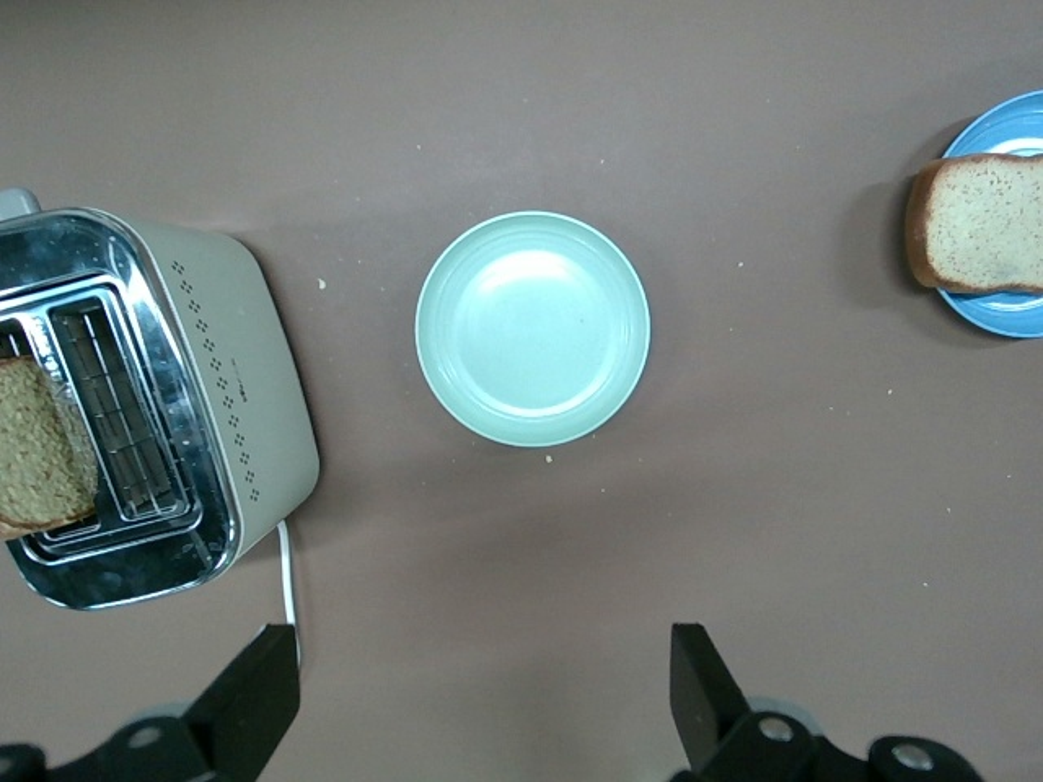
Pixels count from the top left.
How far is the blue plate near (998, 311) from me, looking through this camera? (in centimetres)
53 cm.

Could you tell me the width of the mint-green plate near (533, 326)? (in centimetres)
20 cm.

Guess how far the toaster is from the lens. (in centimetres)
45 cm.

